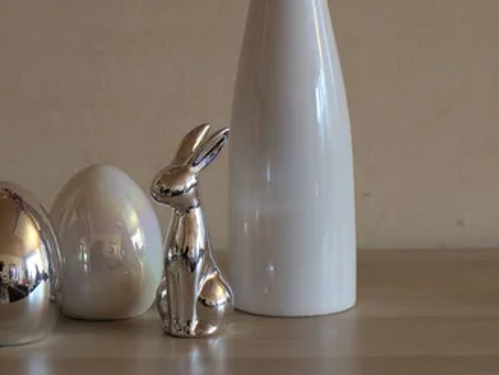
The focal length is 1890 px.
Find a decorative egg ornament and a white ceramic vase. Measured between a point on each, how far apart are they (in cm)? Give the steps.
Decorative egg ornament: at (0, 269), depth ≈ 101.7 cm
White ceramic vase: at (288, 120), depth ≈ 106.9 cm
Offset across the image ≈ 17.4 cm
Depth offset = 106.9 - 101.7 = 5.2 cm
Total distance = √(offset across the image² + depth offset²) = √(17.4² + 5.2²) = 18.2 cm
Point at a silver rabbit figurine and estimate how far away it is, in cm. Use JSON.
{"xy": [190, 243], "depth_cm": 104.4}
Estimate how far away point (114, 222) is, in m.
1.068
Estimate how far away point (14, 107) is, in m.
1.237
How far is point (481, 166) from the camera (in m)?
1.243
